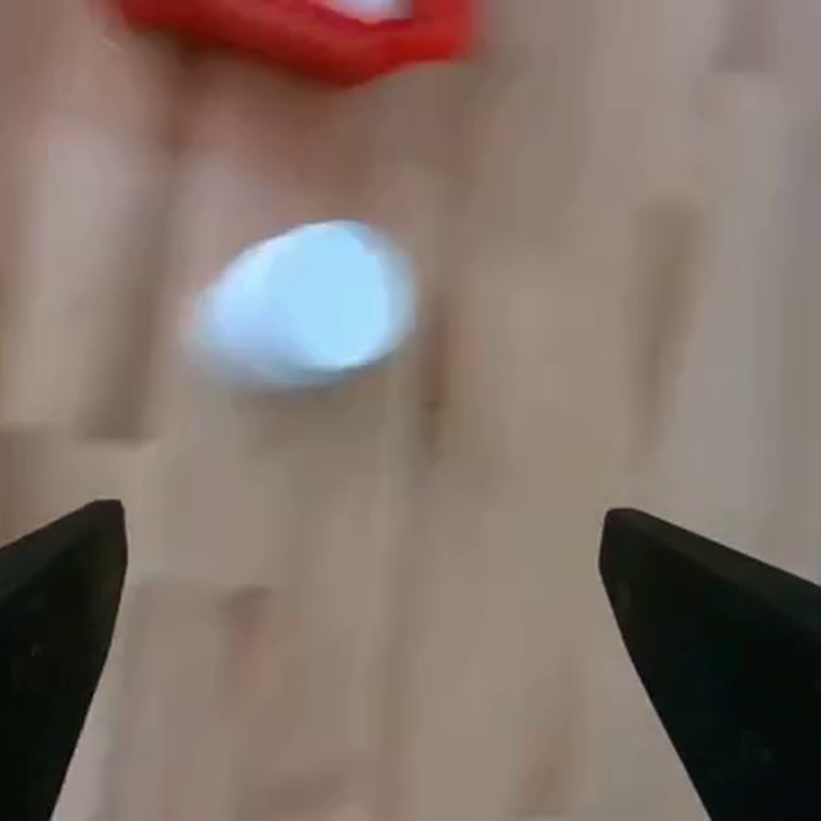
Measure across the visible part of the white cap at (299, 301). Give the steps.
Actual span ≈ 3.6 cm
Opposite edges: (274, 237), (330, 379)
Span in the image = √((330 − 274)² + (379 − 237)²) = 153 px
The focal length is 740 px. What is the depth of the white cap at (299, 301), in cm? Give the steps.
Depth = focal length × actual span ÷ span in the image = 740 × 3.6 ÷ 153 = 17.4 cm
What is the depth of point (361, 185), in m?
0.26
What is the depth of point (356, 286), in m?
0.18
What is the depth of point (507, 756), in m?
0.27
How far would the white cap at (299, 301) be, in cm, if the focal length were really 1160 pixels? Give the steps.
Depth = focal length × actual span ÷ span in the image = 1160 × 3.6 ÷ 153 = 27.3 cm
